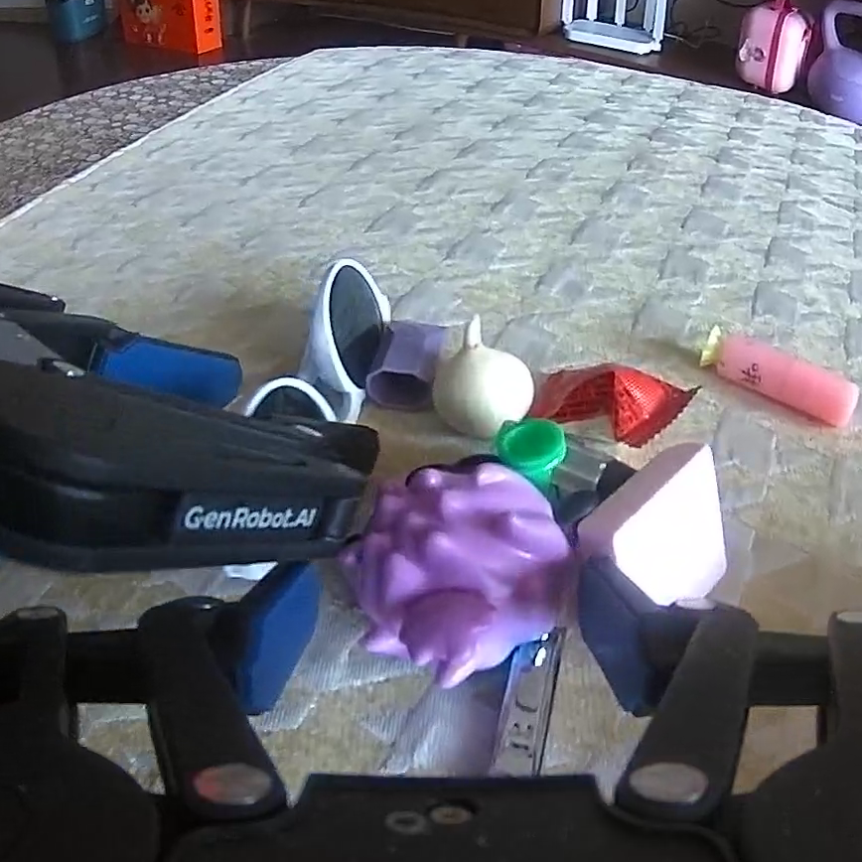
**At the same range, which of the round lid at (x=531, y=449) or the purple ball would return more points to a depth camera?**
The purple ball.

**Would the purple ball fit inside a box that only just holds the round lid?**
No.

